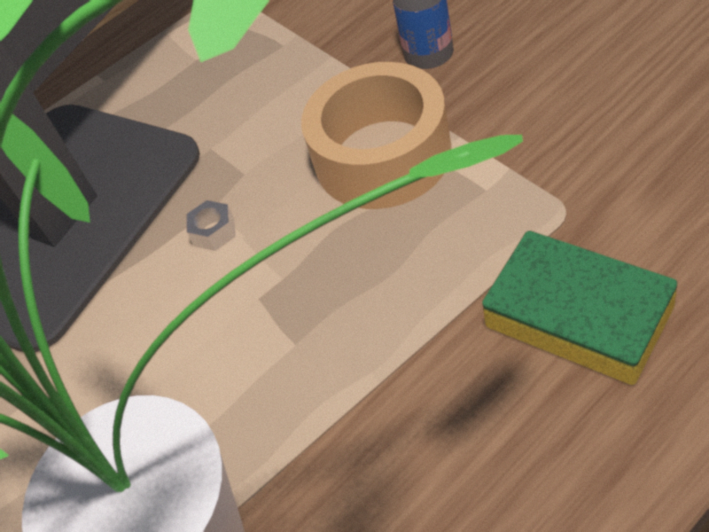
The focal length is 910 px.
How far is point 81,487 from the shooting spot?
1.537 ft

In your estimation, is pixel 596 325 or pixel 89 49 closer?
pixel 596 325

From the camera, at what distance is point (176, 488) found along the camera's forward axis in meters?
0.46

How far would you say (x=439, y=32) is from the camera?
2.399ft

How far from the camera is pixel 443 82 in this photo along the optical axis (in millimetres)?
743

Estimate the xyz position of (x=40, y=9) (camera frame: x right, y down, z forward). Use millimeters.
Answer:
(-226, -185, 658)

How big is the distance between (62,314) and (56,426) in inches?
10.79

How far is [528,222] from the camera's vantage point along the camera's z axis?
0.64m

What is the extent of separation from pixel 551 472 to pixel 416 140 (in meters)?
0.24

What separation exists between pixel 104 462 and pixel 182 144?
35.9 cm

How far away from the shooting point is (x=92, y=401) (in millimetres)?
618

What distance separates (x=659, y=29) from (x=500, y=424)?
0.37 meters

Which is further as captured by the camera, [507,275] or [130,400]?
[507,275]

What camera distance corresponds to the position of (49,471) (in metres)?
0.48

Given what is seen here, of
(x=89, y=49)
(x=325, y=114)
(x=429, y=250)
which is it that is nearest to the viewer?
(x=429, y=250)

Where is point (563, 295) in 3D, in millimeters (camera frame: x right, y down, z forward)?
(129, 18, 564)

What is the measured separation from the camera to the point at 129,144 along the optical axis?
2.474ft
